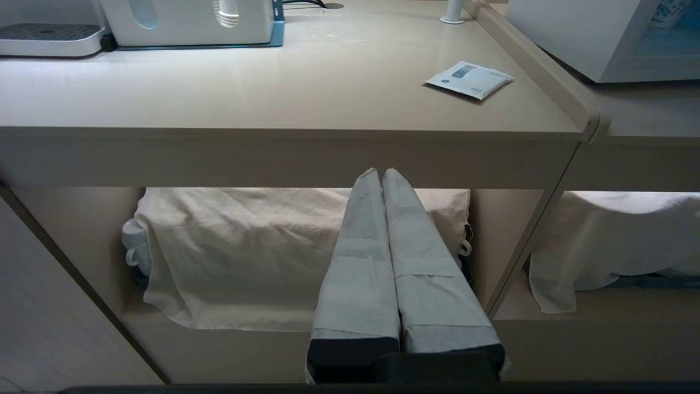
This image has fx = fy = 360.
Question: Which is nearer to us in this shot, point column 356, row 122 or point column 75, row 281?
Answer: It looks like point column 356, row 122 is nearer.

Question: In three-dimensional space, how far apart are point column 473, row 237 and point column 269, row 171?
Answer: Best guess: 53 cm.

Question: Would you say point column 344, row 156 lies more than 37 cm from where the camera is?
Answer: yep

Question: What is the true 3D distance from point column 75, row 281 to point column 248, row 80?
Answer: It comes to 51 cm.

